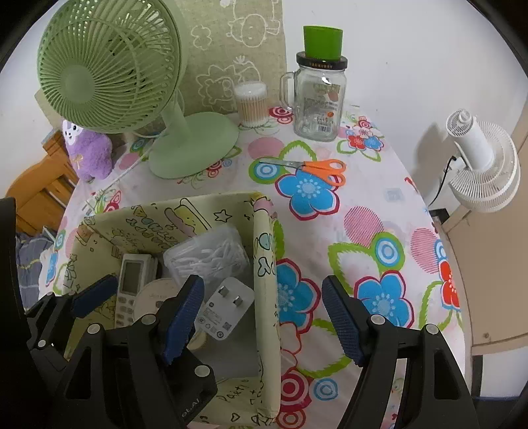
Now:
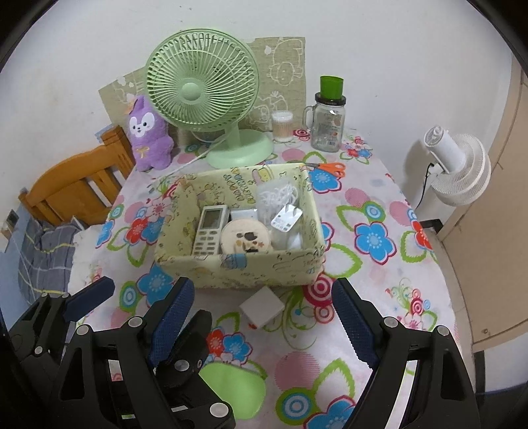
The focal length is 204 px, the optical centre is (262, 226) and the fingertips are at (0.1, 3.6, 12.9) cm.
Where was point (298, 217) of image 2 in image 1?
[247, 308]
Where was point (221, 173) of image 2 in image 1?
[122, 215]
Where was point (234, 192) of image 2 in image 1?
[151, 239]
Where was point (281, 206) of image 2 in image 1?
[218, 281]
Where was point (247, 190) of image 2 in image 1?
[171, 237]
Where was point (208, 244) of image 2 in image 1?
[128, 319]
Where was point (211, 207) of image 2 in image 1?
[132, 256]
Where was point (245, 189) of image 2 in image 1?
[166, 236]
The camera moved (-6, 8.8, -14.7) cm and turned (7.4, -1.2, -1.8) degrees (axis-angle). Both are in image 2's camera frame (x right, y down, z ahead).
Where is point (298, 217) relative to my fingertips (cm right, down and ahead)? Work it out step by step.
In image 1: (247, 308)
Lens distortion: small
Corrected for the turn = (247, 308) rotated by (-7.4, 1.2, 1.8) degrees = (247, 340)
Shift in y = 340 − 217 = 123 px
Pixels from centre = 340 − 226 = 114 px
Depth = (focal length × move down − pixels from centre × move ahead) / shift = (204 × 8.8 − 114 × (-14.7)) / 123 = (1795.2 − (-1675.8)) / 123 = 3471 / 123 = 28.2 cm
Right of the camera = (x − centre x) × depth / focal length = (298 − 262) × 28.2 / 204 = 5.0 cm
Down from the camera = (y − centre y) × depth / focal length = (217 − 226) × 28.2 / 204 = -1.2 cm
From the fingertips = (right, down, depth) − fingertips = (5.0, -1.2, 28.2) − (0.1, 3.6, 12.9) = (4.9, -4.8, 15.3) cm
Would closing now pinch that exact spot? no
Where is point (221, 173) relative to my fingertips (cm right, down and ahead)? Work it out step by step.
In image 1: (122, 215)
Lens distortion: too large to triangulate
Depth ≈ 30.1 cm
Right of the camera ≈ -6.3 cm
Down from the camera ≈ -8.1 cm
From the fingertips = (right, down, depth) − fingertips = (-6.3, -8.1, 30.1) − (0.1, 3.6, 12.9) = (-6.4, -11.7, 17.2) cm
Would closing now pinch that exact spot? no
